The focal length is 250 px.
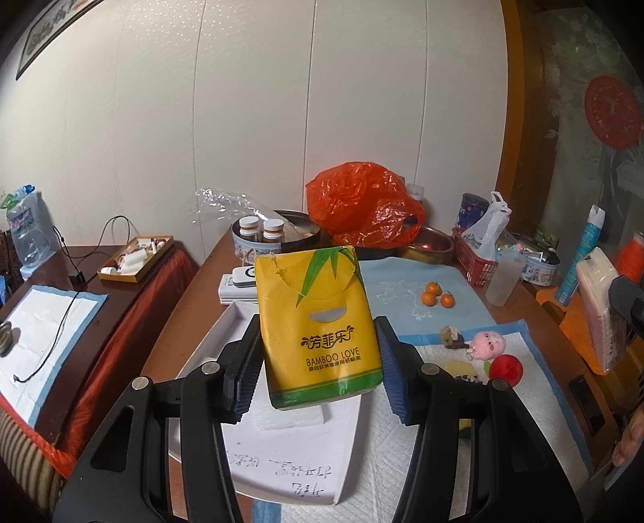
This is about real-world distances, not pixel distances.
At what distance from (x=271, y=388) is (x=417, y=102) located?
899 millimetres

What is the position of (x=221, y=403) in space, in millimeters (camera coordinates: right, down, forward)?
(-31, 44, 65)

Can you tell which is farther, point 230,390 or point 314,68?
point 314,68

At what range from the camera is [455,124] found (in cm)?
69.5

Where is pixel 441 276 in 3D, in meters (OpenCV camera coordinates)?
(0.346, 0.038, 0.639)

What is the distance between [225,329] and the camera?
42.0 cm

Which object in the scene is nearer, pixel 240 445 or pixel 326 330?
pixel 326 330

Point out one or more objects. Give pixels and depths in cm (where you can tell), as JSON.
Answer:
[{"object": "cluttered wooden table", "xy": [535, 306]}, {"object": "pink plush toy", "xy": [488, 343], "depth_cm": 37.2}, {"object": "crumpled orange plastic bag", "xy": [362, 209], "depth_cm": 61.8}, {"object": "yellow tissue pack", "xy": [318, 322], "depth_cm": 10.1}, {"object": "white box", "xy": [290, 455], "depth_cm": 24.5}]

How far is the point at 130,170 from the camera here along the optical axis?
725 millimetres

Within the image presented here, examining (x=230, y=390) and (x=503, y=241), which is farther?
(x=503, y=241)

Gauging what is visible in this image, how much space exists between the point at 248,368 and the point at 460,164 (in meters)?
0.977

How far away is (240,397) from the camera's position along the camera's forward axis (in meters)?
0.068

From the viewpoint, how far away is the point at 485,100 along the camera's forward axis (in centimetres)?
63.2

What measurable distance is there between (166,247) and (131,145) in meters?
0.444

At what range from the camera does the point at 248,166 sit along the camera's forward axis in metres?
0.771

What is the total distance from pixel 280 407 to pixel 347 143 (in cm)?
80.3

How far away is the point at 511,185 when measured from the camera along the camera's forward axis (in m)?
0.709

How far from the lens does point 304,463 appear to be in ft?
0.773
